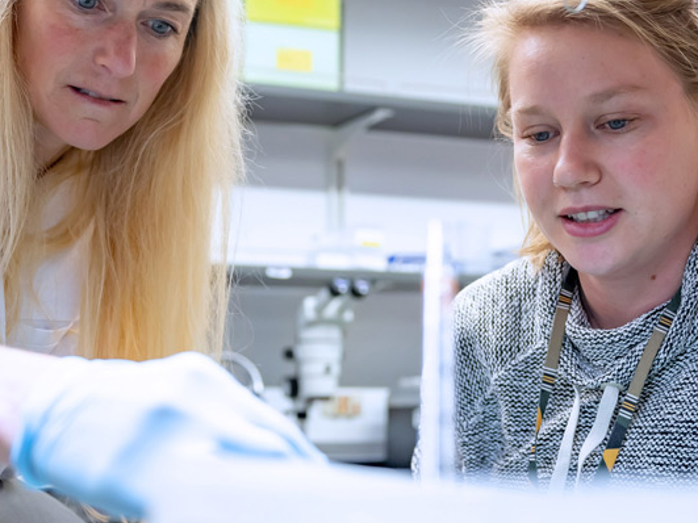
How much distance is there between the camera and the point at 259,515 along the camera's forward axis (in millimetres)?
274

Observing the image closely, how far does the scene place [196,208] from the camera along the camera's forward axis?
135 centimetres

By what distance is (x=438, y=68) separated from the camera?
11.4ft

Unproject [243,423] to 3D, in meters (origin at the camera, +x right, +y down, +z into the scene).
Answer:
(-0.04, 0.06, 0.44)

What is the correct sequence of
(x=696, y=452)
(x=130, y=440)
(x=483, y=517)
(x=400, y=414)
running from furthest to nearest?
(x=400, y=414)
(x=696, y=452)
(x=130, y=440)
(x=483, y=517)

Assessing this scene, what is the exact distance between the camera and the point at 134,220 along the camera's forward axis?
131cm

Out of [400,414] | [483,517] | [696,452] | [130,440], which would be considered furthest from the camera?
[400,414]

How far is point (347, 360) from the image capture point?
3.32 metres

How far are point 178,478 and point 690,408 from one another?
104cm

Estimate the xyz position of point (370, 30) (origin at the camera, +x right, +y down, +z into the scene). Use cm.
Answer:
(6, -65, 343)

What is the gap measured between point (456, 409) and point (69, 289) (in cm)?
48

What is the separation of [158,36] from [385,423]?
2.01 m

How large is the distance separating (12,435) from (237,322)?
262 cm

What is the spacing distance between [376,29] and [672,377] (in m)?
2.30

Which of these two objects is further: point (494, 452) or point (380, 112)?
point (380, 112)

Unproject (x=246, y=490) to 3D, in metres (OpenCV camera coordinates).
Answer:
(-0.02, 0.05, 0.28)

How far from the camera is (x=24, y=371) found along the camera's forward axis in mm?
504

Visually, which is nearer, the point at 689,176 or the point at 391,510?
the point at 391,510

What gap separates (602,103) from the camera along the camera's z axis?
129 cm

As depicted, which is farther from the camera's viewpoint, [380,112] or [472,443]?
[380,112]

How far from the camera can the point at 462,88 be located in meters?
3.45

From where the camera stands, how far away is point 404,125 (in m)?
3.35

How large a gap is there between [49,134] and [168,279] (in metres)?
0.20
